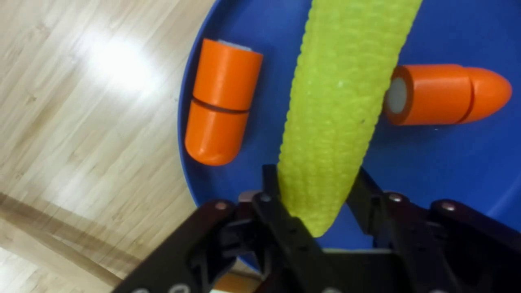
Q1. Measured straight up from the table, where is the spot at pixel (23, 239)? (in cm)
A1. 1.6

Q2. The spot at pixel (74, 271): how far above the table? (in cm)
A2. 2.0

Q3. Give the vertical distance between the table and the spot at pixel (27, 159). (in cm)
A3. 0.0

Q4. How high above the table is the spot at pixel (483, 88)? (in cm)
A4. 2.4

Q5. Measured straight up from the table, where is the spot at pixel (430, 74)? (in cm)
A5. 1.9

